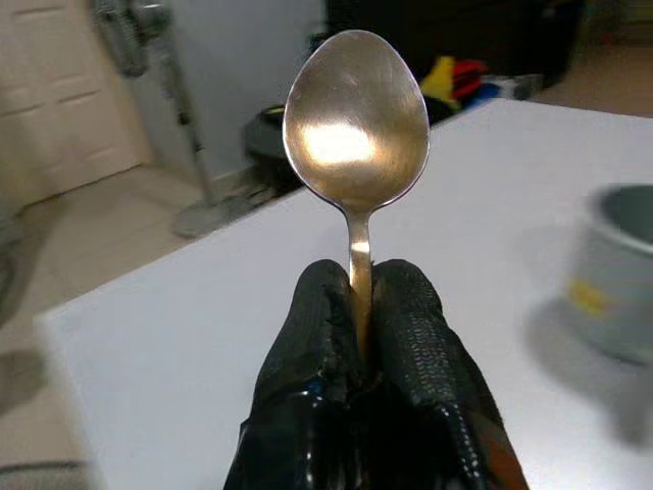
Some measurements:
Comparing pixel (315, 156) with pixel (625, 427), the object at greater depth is pixel (625, 427).
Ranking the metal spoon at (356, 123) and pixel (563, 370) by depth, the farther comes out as pixel (563, 370).
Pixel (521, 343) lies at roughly 28.4 centimetres from the camera.
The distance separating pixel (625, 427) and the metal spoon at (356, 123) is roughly 23.7 centimetres.
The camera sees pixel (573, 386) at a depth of 25.4 centimetres.
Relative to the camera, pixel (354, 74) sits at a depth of 12.2 centimetres.
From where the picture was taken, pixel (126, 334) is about 33.3 centimetres away.
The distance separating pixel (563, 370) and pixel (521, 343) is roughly 2.9 centimetres.
